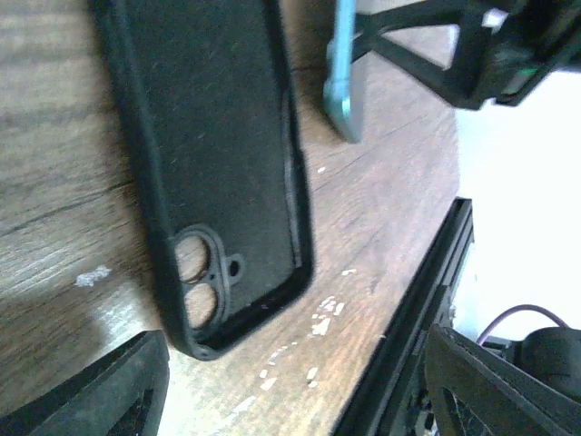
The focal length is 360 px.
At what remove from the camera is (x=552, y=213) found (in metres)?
0.507

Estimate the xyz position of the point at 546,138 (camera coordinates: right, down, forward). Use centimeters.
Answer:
(33.6, -11.0, 46.9)

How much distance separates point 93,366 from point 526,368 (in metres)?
0.316

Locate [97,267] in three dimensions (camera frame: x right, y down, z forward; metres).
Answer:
(-0.055, 0.013, 0.098)

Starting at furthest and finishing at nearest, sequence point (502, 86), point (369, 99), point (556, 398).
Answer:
1. point (369, 99)
2. point (502, 86)
3. point (556, 398)

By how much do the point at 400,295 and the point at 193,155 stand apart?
0.236 meters

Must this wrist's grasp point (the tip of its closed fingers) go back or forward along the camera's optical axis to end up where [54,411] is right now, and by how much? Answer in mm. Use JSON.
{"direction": "back", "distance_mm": 39}

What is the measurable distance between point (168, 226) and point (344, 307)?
0.141 metres

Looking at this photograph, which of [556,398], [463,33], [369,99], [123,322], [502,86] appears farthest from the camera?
[369,99]

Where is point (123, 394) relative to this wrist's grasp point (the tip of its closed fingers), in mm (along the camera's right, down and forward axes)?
(-35, 0, -24)

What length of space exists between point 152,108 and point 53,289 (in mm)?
59

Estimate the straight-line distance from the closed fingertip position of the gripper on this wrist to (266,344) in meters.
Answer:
0.068

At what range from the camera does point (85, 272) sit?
9.6 cm

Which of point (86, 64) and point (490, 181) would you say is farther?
point (490, 181)

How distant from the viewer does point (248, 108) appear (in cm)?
14.6

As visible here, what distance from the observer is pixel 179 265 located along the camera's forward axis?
12.0cm

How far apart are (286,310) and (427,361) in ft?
0.282

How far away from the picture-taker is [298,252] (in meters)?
0.175

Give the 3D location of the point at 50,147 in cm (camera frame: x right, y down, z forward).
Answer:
(-6.1, -1.8, 8.8)

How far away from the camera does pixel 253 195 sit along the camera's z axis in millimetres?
150

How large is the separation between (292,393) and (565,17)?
19.6 centimetres

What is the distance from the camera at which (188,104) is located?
120mm

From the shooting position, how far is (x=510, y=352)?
311 mm

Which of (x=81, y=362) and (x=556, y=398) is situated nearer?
(x=556, y=398)

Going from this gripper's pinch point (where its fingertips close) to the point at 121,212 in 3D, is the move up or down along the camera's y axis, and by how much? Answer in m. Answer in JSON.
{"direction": "up", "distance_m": 0.037}

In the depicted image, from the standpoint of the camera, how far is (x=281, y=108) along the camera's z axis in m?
0.164

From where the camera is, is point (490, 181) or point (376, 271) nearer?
point (376, 271)
